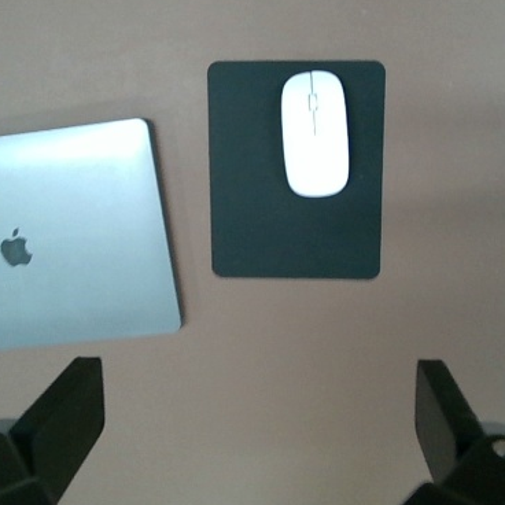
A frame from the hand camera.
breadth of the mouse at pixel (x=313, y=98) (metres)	0.058
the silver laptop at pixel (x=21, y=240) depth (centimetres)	51.7
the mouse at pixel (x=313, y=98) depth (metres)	0.475
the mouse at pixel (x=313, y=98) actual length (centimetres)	11.5
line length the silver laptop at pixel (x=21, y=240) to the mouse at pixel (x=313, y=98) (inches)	12.4
